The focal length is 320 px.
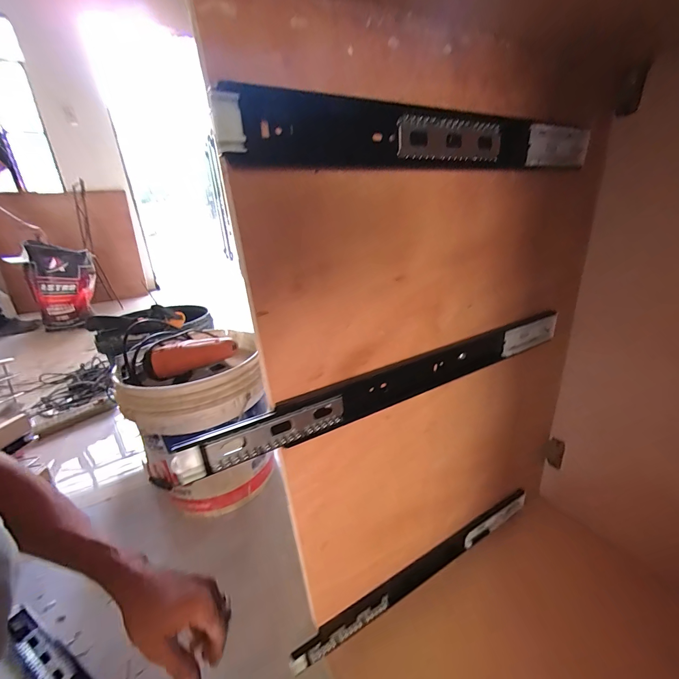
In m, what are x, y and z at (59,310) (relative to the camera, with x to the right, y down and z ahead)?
(-1.816, -0.191, 2.076)

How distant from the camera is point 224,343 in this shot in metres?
0.639

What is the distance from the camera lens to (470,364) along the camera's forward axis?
388mm

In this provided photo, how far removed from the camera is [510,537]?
531mm

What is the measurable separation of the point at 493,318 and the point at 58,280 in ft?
8.800

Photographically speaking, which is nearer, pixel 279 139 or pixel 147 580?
pixel 279 139

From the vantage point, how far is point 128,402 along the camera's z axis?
1.830 feet

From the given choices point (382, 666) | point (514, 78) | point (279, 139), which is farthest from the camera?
point (382, 666)

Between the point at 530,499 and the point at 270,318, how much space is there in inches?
25.01

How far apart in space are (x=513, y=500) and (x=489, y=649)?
0.680 ft

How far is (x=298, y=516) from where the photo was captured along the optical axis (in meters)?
0.327

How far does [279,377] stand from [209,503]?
545 mm

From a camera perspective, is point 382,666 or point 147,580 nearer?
point 147,580

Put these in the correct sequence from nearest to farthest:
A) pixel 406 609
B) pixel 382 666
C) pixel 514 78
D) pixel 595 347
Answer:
pixel 514 78
pixel 382 666
pixel 406 609
pixel 595 347

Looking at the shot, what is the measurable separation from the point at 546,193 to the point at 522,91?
112 mm

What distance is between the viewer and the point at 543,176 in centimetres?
34.9

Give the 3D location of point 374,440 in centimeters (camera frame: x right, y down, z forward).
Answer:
(3.8, 10.9, 34.6)

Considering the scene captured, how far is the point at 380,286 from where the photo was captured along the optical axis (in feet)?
0.949

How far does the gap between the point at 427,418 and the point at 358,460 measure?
0.329 feet

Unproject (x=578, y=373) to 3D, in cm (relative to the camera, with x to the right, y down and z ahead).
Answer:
(41.8, 5.9, 55.9)

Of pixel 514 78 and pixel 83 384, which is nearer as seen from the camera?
pixel 514 78

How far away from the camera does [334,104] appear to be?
21.2 centimetres

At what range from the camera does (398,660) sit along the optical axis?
1.422 feet
